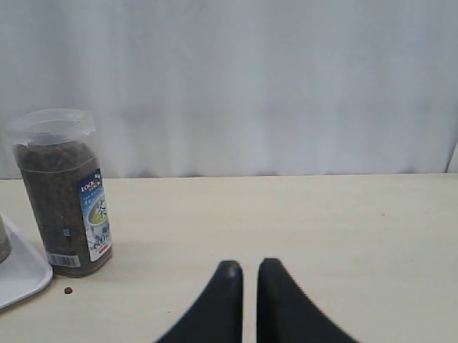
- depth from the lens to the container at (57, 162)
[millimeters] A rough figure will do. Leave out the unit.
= 414
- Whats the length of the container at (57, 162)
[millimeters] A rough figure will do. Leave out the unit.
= 182
